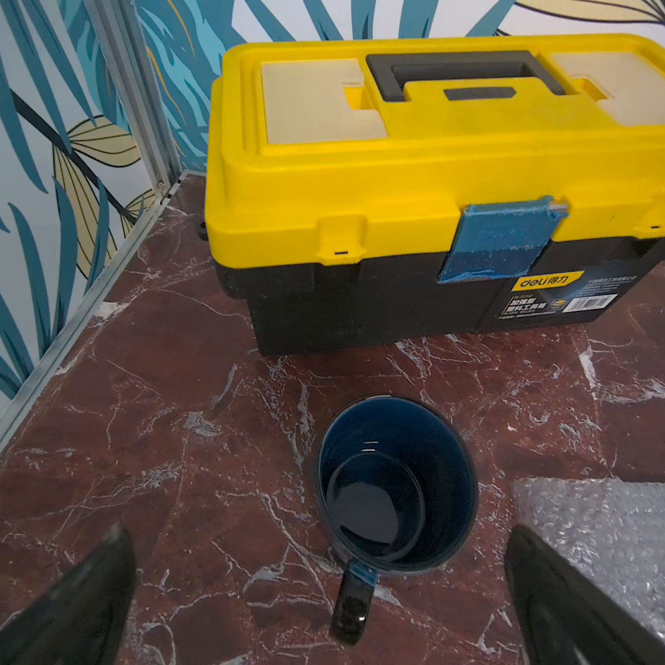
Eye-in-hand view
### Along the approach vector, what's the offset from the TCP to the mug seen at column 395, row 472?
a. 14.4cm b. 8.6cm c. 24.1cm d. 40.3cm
a.

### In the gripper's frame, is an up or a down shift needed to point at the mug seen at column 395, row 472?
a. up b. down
b.

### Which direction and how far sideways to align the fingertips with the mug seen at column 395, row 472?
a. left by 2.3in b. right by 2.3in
b.

